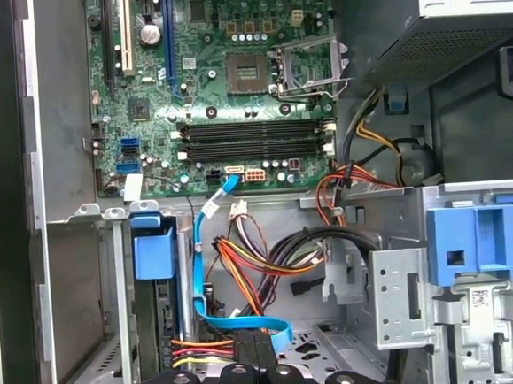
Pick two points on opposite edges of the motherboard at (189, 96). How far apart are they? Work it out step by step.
Physical size: about 23.8 cm
Edge pixels: (91, 96), (332, 96)
Size in the image = 332 - 91 = 241 px
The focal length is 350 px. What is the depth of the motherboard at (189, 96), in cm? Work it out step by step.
Depth = focal length * physical size / size in the image = 350 * 23.8 / 241 = 34.6 cm
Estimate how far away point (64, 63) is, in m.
0.299
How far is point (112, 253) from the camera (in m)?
0.362
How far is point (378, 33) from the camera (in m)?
0.267
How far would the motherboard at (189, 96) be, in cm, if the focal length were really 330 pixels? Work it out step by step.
Depth = focal length * physical size / size in the image = 330 * 23.8 / 241 = 32.6 cm
